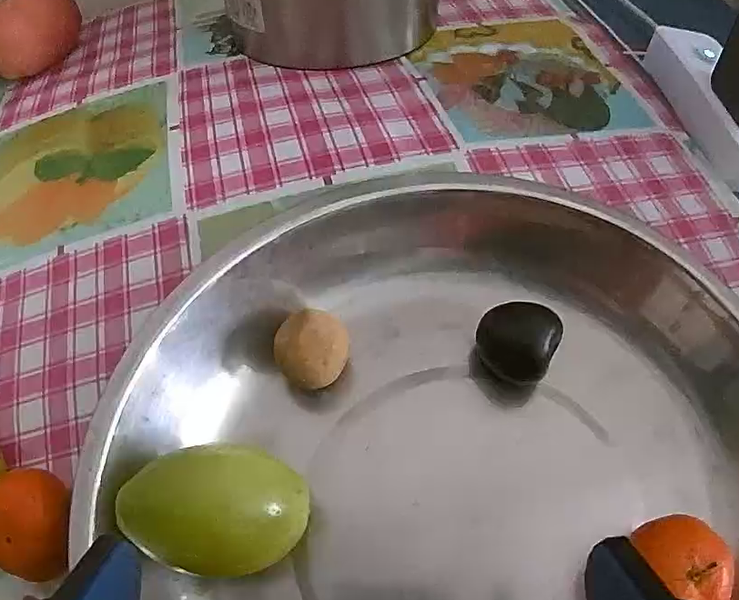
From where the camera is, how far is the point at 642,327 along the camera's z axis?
18.8cm

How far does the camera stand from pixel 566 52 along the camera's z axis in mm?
302

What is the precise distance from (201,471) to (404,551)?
68 mm

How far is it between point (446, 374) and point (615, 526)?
79 millimetres

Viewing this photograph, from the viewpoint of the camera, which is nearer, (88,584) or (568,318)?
(88,584)

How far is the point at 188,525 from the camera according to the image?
131 millimetres

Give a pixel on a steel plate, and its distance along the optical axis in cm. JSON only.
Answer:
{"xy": [451, 196], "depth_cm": 19.5}

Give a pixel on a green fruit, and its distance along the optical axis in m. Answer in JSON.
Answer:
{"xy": [216, 511], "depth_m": 0.132}

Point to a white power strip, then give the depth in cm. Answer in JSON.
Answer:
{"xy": [721, 111], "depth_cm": 23.9}

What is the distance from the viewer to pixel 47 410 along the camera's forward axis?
7.31 inches

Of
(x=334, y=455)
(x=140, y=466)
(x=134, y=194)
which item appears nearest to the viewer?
(x=140, y=466)

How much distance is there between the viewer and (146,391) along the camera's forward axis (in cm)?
16.0

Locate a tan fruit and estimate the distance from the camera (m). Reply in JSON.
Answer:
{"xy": [310, 348], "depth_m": 0.175}

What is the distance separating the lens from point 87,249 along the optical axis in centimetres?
22.7

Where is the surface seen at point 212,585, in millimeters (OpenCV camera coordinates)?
(-48, 86, 150)

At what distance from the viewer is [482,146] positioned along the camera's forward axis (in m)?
0.250

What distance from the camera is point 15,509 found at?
0.136m

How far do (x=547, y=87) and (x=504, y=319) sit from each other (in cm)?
16.6

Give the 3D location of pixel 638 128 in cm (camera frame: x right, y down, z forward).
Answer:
(14.1, -9.5, 26.3)

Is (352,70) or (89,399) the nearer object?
(89,399)

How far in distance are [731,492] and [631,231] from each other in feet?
0.326
